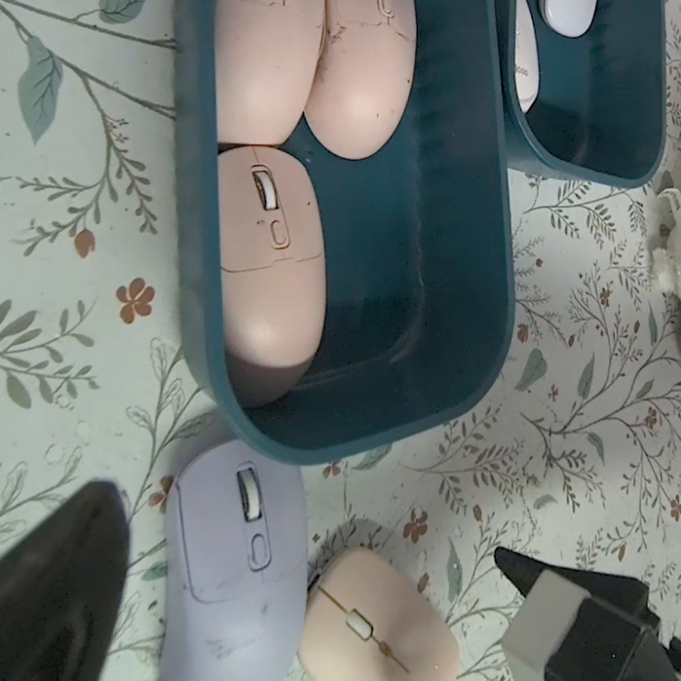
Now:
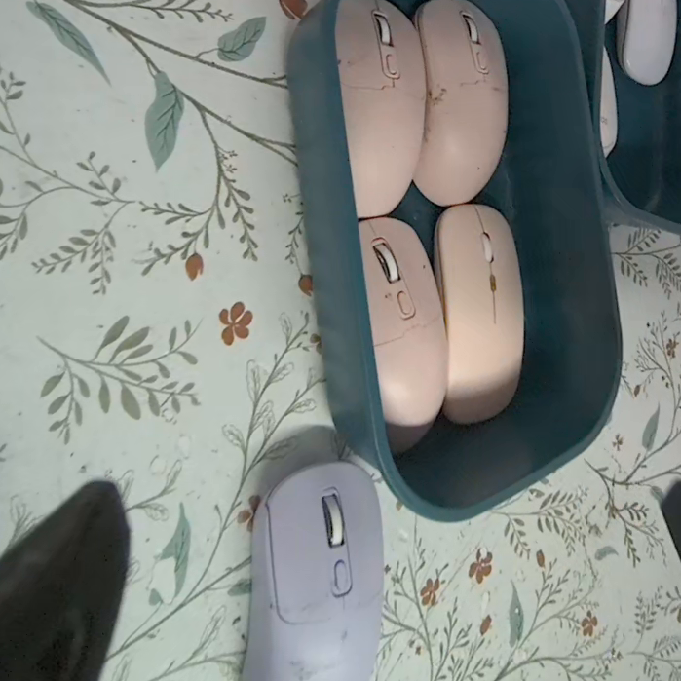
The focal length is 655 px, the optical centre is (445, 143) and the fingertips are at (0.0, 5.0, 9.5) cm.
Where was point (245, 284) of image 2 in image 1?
[143, 259]
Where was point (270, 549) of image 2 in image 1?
[182, 530]
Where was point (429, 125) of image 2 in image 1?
[325, 60]
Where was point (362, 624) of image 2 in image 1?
[284, 595]
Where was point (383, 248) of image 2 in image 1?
[263, 176]
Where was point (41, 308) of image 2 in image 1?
out of view
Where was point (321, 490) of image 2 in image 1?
[235, 465]
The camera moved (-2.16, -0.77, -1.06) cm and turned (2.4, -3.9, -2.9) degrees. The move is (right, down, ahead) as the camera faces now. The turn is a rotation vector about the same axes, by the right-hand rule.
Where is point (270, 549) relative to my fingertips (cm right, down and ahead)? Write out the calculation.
Same point in image 1: (182, 530)
Lens distortion: small
Without the rotation = (182, 530) rotated by (-2.4, 3.9, 2.9) degrees = (207, 544)
Disparity in x = 207 - 270 = -63 px
Pixels from centre = 207 - 445 = -238 px
Depth = (focal length * move right - pixels from centre * move ahead) / disparity = (655 * (-2.16) - (-238) * (-1.06)) / (-63) = (-1414.8 - 252.28) / (-63) = -1667.08 / (-63) = 26.5 cm
Right of the camera: about -7.1 cm
Down from the camera: about 15.4 cm
From the fingertips = (right, down, depth) - fingertips = (-7.1, 15.4, 26.5) - (0.0, 5.0, 9.5) = (-7.1, 10.4, 17.0) cm
Between the fingers? no
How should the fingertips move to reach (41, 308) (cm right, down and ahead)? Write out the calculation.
Same point in image 1: out of view, so can't triangulate
Estimated depth: about 25.2 cm
Right of the camera: about -15.5 cm
Down from the camera: about 5.9 cm
From the fingertips = (right, down, depth) - fingertips = (-15.5, 5.9, 25.2) - (0.0, 5.0, 9.5) = (-15.5, 0.9, 15.7) cm
Between the fingers? no
